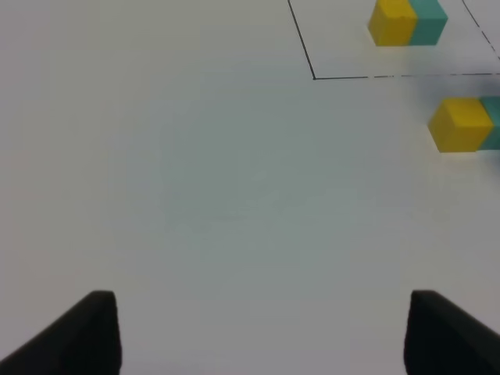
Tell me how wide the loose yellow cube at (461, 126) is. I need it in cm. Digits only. 6.1
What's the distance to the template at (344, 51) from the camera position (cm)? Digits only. 58.2
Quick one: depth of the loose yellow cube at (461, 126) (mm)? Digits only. 467
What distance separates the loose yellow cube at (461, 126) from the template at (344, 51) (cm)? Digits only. 18.1
